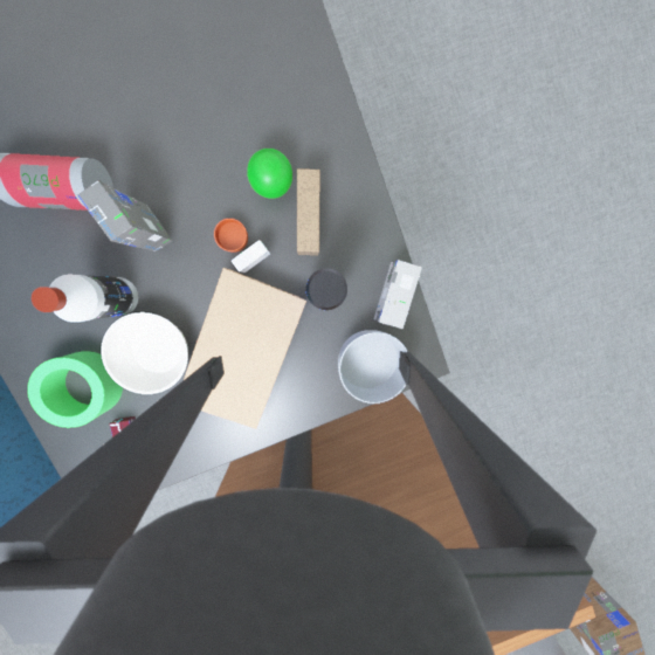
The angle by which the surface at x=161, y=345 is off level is 0 degrees.
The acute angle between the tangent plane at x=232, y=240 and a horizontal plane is 0 degrees.
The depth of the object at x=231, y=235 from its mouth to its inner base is 1.6 cm.
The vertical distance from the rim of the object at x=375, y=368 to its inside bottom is 5.6 cm.
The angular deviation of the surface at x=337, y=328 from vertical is 90 degrees.
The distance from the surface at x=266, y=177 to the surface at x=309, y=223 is 8.6 cm.
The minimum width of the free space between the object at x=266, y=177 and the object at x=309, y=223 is 0.7 cm.
